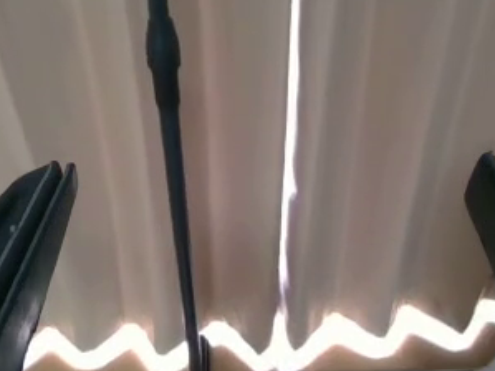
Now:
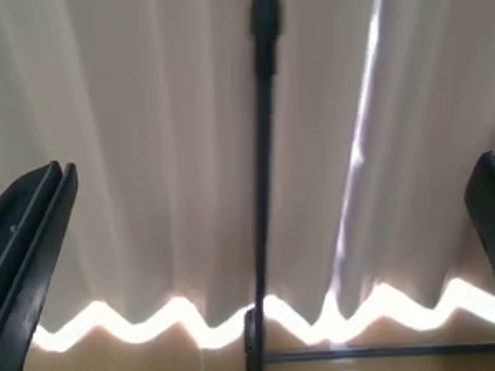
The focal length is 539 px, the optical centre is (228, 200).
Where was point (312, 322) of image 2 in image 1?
[260, 350]
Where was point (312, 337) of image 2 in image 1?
[262, 365]
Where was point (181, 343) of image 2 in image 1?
[132, 370]
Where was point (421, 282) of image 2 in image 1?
[370, 310]
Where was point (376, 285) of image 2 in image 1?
[326, 314]
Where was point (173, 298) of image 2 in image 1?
[123, 325]
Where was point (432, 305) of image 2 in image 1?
[383, 333]
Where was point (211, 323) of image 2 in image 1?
[160, 350]
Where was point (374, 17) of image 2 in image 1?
[293, 52]
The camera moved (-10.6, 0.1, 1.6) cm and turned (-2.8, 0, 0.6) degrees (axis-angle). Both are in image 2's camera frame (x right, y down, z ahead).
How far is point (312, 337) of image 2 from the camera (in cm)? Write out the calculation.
Match in image 1: (262, 365)
Lens distortion: small
Corrected for the turn = (262, 365) rotated by (2.8, 0, -0.6) degrees = (263, 336)
Parallax in x = 263 - 312 = -49 px
Pixels from centre = 263 - 228 = 35 px
Depth = (focal length * move right - pixels from centre * move ahead) / parallax = (539 * (-10.6) - 35 * 1.6) / (-49) = (-5713.4 - 56) / (-49) = -5769.4 / (-49) = 117.7 cm
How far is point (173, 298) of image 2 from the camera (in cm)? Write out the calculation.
Match in image 1: (123, 325)
Lens distortion: small
Corrected for the turn = (123, 325) rotated by (2.8, 0, -0.6) degrees = (125, 299)
Parallax in x = 125 - 173 = -48 px
Pixels from centre = 125 - 228 = -103 px
Depth = (focal length * move right - pixels from centre * move ahead) / parallax = (539 * (-10.6) - (-103) * 1.6) / (-48) = (-5713.4 - (-164.8)) / (-48) = -5548.6 / (-48) = 115.6 cm
